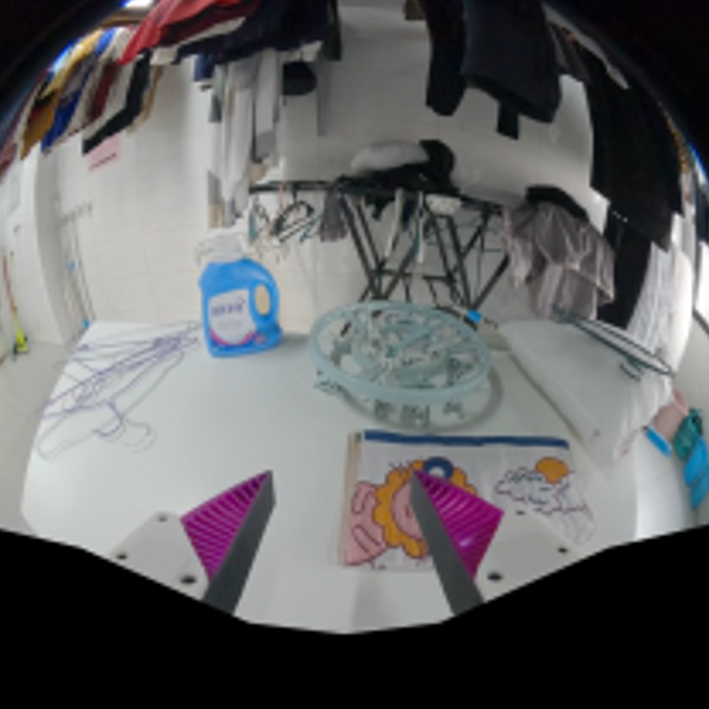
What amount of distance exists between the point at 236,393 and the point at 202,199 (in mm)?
1477

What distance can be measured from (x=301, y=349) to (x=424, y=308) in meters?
0.272

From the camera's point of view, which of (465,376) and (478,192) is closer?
(465,376)

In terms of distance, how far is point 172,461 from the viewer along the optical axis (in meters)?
0.326

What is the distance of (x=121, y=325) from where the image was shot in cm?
63.3

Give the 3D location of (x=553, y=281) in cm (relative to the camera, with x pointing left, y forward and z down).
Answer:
(-75.9, 92.1, -28.3)

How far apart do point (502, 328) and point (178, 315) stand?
1909mm

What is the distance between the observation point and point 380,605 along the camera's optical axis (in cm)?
20.6

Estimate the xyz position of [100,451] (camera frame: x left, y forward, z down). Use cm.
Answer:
(38.4, 30.5, 14.4)

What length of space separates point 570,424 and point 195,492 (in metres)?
0.606

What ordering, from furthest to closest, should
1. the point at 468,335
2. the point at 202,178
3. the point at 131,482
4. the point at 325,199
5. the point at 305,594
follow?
the point at 202,178
the point at 325,199
the point at 468,335
the point at 131,482
the point at 305,594

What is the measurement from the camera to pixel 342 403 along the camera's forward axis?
0.465 metres

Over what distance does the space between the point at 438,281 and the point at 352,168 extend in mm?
742

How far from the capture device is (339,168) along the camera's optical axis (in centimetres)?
130.4

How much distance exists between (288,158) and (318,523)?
1.586 metres

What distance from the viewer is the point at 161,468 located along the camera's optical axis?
0.313 meters

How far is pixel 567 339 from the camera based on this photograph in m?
0.449

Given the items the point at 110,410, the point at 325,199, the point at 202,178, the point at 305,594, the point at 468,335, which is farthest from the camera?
the point at 202,178

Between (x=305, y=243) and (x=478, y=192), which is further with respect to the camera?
(x=305, y=243)

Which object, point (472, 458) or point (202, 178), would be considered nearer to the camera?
point (472, 458)

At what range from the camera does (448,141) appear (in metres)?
1.185

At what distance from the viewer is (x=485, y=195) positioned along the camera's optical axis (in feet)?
4.371

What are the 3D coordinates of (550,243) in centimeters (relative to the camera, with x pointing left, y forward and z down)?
(-70.9, 84.6, -40.4)
